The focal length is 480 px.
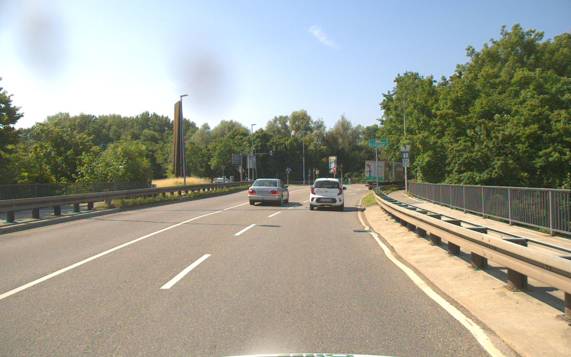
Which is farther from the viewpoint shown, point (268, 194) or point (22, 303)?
point (268, 194)

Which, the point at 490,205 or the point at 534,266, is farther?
the point at 490,205

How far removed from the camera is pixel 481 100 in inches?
1424

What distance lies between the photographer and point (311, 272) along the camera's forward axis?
7.79 m

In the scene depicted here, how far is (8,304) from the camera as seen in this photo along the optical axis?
5636 millimetres

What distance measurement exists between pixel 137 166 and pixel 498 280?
27.0 meters

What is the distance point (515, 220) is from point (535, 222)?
1.27 m

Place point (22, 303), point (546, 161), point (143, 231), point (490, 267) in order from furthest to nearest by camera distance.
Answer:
point (546, 161) > point (143, 231) > point (490, 267) > point (22, 303)

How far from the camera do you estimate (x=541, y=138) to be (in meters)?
33.1

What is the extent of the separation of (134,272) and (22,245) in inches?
169

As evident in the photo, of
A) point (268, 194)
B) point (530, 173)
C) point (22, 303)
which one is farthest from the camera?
point (530, 173)

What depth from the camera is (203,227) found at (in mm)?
14203

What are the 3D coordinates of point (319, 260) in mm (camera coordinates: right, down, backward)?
(541, 1475, -8756)

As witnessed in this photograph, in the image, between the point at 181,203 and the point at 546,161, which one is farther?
the point at 546,161

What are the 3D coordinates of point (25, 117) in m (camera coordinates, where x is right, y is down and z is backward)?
(-11.68, -2.44, -21.17)

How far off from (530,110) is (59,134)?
31.9 metres

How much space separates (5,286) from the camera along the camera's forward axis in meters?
6.48

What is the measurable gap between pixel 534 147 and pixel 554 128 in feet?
5.27

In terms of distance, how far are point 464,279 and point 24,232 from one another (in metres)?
11.0

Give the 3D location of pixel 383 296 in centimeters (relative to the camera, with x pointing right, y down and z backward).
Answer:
(122, 151, -628)

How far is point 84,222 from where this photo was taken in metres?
15.4

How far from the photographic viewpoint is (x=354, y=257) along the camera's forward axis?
9261mm

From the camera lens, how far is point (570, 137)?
3066cm
